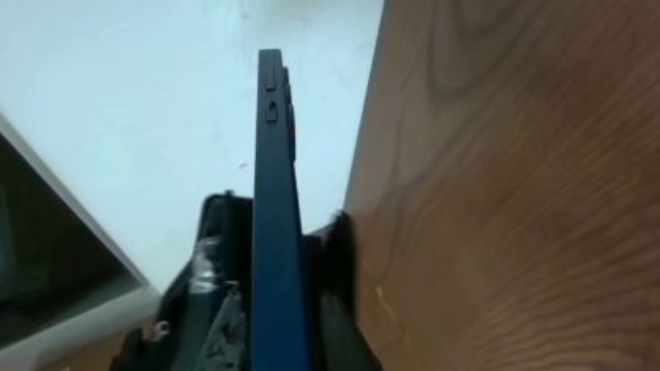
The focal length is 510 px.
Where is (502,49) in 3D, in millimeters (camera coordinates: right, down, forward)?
(121, -96, 372)

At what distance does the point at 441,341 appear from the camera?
74.7 cm

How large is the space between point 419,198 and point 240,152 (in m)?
0.212

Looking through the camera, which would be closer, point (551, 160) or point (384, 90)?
point (551, 160)

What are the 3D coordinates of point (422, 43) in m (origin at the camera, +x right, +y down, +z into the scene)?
(0.081, -0.127, 0.461)

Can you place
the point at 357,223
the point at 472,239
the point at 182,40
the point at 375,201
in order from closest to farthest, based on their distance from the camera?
the point at 182,40 → the point at 472,239 → the point at 375,201 → the point at 357,223

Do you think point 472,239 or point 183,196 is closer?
point 472,239

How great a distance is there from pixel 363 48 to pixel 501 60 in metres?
0.186

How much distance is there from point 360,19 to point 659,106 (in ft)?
0.910

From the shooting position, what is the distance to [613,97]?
0.310 meters

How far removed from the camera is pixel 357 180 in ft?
2.557

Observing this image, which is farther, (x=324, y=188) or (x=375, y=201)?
(x=324, y=188)

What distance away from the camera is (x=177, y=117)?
47.7 cm

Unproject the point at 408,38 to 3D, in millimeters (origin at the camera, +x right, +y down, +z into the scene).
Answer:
(71, -136, 476)

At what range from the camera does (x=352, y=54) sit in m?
0.536

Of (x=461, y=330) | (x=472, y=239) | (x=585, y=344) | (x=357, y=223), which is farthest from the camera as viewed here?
(x=357, y=223)

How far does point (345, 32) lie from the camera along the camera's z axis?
0.498 meters

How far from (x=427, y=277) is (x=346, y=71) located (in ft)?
0.969

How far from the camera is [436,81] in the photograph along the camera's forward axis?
467mm

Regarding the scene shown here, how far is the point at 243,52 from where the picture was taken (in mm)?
448

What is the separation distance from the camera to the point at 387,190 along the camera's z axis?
68.9 cm

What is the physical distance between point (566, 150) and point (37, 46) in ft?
1.218

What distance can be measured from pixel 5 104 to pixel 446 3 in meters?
0.349
